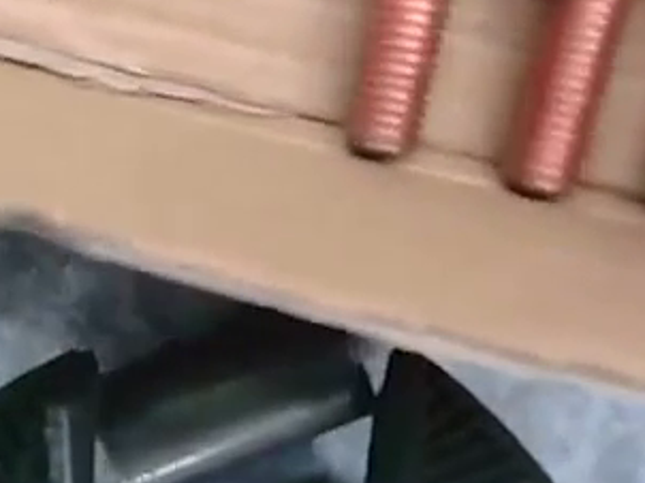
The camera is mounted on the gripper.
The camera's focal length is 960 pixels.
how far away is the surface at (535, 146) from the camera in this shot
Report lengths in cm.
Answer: 12.4
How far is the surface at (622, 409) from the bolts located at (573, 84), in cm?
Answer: 4.7
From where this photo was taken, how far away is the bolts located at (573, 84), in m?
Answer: 0.122
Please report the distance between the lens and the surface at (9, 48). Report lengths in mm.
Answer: 124
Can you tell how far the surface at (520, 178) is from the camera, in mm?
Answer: 126
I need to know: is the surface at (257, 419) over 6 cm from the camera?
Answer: yes
